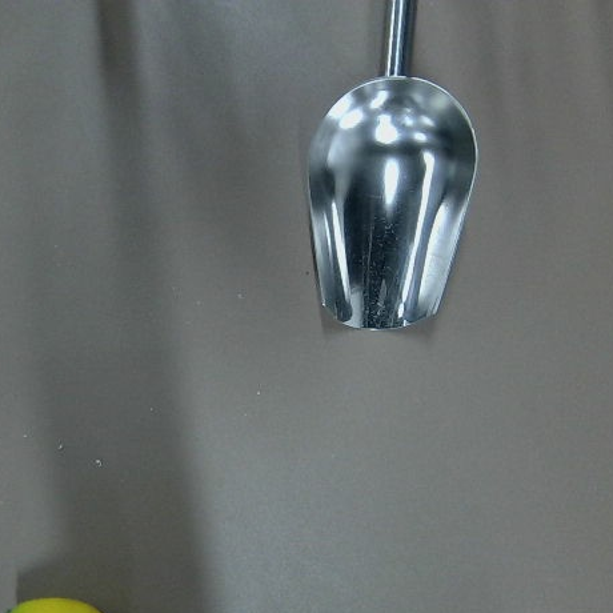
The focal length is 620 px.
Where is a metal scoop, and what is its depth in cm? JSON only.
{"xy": [392, 153], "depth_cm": 36.0}
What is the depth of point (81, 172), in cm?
40.3
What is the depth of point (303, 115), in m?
0.395
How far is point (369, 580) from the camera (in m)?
0.387
